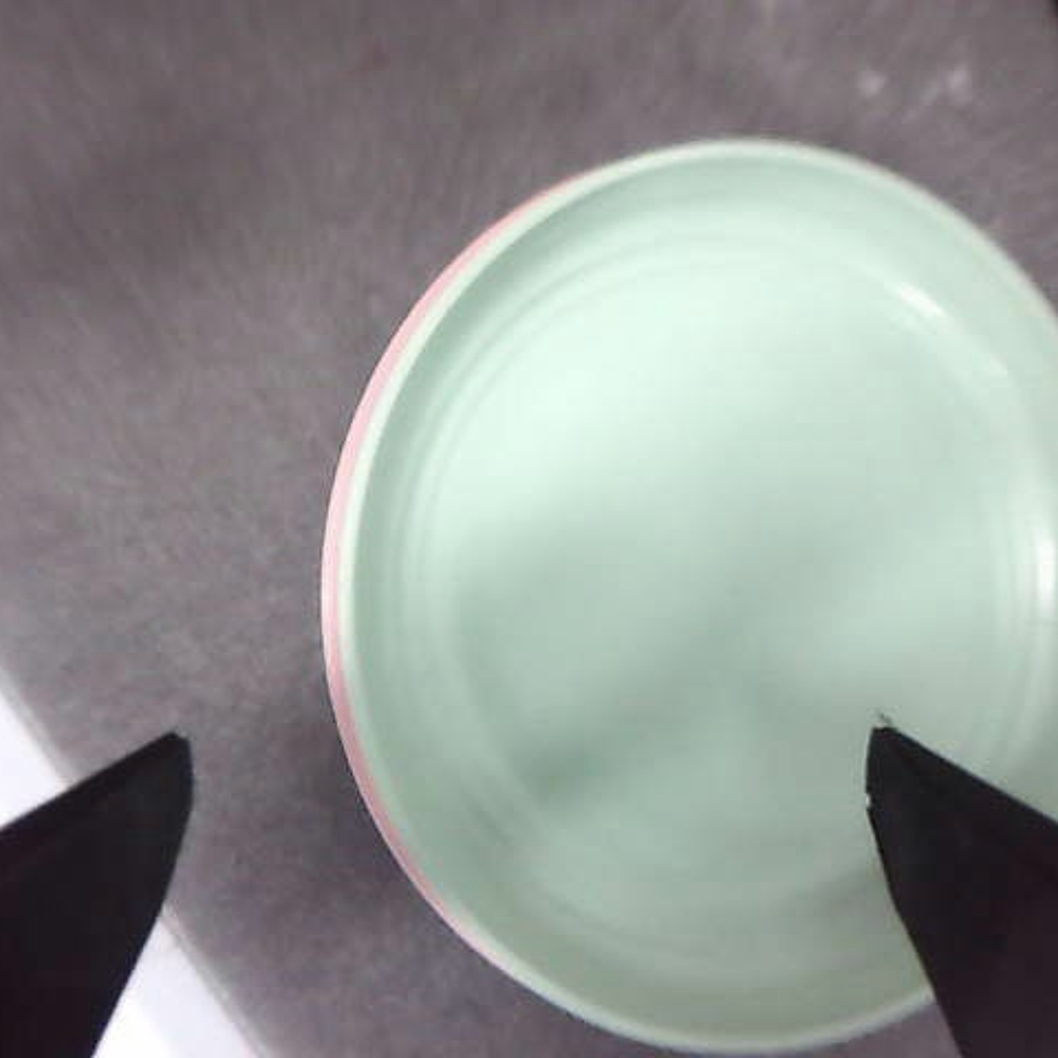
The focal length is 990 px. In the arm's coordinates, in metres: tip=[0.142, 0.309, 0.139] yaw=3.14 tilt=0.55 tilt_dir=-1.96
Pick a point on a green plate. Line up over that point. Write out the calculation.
Green plate: pixel (730, 472)
Where the gripper would land: (427, 717)
Offset right in the picture ≈ 0.075 m
Offset up in the picture ≈ 0.061 m
Picture right, in the arm's axes = (cos(yaw), sin(yaw)) = (cos(3.14), sin(3.14)) = (-1.000, 0.002)
Picture up, in the arm's axes = (-sin(yaw), cos(yaw)) = (-0.002, -1.000)
Move = offset right * picture right + offset up * picture up = 0.075 * (-1.000, 0.002) + 0.061 * (-0.002, -1.000) = (-0.075, -0.061) m
Goal = tip + move = (0.142, 0.309) + (-0.075, -0.061) = (0.067, 0.248) m
Length of the move = sqrt((-0.075)^2 + (-0.061)^2) = 0.097 m
Lined up before moving (within 0.02 m)? 0.097 >= 0.02, so no
